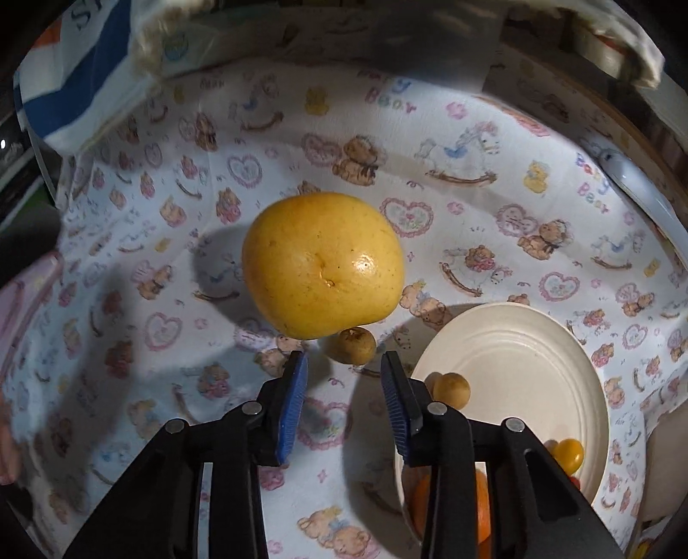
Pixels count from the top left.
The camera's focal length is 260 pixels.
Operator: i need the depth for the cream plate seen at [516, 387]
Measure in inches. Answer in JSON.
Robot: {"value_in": 6.0}
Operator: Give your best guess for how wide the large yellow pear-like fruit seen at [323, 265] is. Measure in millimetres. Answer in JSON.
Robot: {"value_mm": 81}
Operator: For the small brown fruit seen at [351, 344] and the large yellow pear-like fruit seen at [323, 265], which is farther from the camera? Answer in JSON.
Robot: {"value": "small brown fruit"}
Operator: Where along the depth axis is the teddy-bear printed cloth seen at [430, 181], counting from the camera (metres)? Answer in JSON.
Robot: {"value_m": 0.142}
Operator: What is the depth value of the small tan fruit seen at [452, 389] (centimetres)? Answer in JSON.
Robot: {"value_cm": 13.4}
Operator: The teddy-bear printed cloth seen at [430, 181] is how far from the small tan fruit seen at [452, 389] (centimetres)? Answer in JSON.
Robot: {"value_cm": 12.2}
